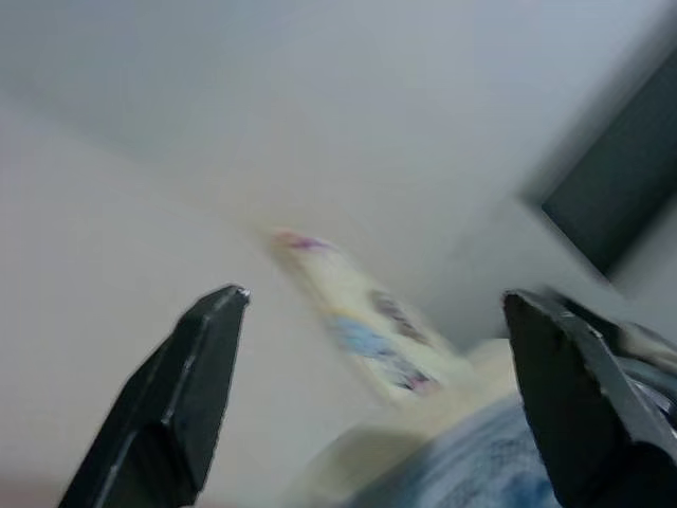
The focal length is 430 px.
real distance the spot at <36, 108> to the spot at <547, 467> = 1049 millimetres
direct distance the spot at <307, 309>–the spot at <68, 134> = 604 millimetres
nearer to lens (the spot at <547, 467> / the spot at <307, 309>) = The spot at <547, 467>
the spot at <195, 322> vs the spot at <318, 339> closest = The spot at <195, 322>
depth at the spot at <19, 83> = 824 millimetres
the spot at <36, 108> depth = 840 millimetres
